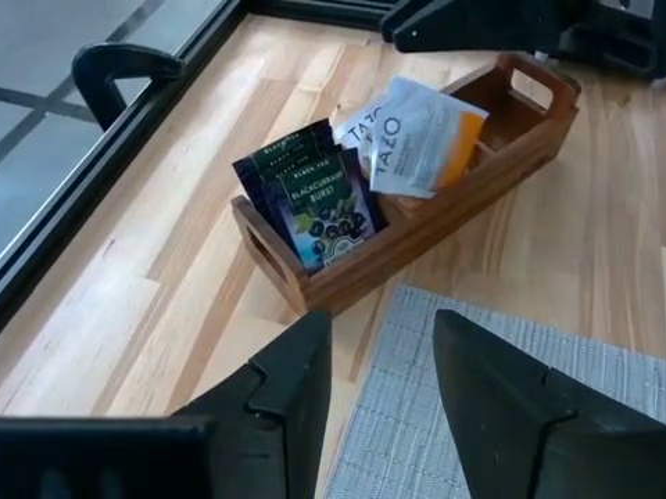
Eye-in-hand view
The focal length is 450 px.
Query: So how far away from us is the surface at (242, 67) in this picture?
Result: 452 mm
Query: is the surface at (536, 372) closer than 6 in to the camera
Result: Yes
